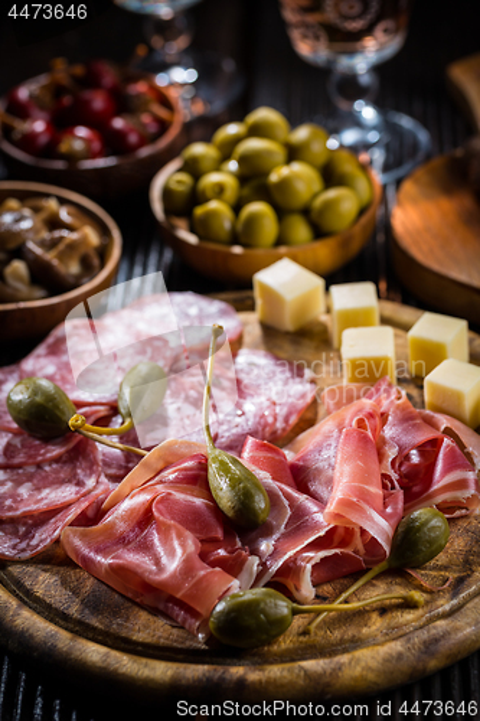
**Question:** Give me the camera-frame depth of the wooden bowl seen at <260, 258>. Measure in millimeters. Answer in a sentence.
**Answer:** The range from the camera to the wooden bowl seen at <260, 258> is 544 millimetres.

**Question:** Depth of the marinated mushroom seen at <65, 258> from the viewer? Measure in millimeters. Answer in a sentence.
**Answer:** The distance between the camera and the marinated mushroom seen at <65, 258> comes out to 536 millimetres.

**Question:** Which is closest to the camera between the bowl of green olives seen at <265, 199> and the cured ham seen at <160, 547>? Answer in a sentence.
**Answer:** Out of the bowl of green olives seen at <265, 199> and the cured ham seen at <160, 547>, closest to the camera is the cured ham.

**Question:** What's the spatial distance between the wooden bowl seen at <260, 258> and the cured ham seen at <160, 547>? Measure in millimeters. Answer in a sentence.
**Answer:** Measured point to point, the wooden bowl seen at <260, 258> and the cured ham seen at <160, 547> are 184 millimetres apart.

